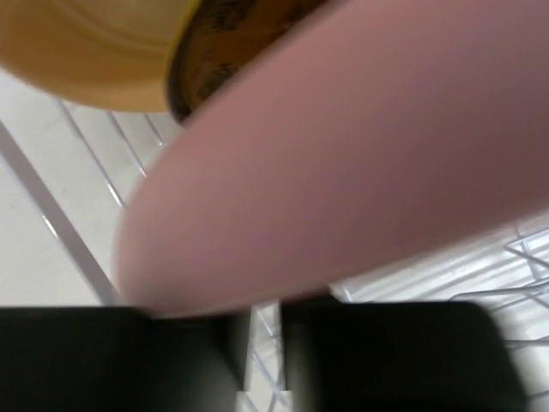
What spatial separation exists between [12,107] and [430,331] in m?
0.301

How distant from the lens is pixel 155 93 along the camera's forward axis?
14.3cm

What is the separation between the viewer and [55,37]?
0.103 m

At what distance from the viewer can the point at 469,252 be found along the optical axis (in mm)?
229

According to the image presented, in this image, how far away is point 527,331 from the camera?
0.240 metres

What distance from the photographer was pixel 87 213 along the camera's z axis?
0.252 meters

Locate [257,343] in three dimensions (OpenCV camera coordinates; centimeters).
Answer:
(-1.5, 10.4, 26.3)

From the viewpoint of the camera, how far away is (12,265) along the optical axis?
271mm

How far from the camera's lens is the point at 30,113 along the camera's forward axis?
0.236 metres

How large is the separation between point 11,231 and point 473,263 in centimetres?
34.9

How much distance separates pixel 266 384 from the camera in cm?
27.6

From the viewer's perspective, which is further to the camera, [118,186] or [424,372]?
[118,186]

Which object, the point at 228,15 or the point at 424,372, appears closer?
the point at 424,372

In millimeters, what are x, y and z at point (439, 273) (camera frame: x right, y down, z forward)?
(115, 44, 235)

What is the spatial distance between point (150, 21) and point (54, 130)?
162 mm

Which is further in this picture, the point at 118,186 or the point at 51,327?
the point at 118,186

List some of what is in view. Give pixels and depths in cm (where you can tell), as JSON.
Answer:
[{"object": "amber patterned plate", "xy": [225, 23], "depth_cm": 10.9}, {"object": "pink plate", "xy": [344, 146]}]

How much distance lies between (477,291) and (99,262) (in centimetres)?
28.3
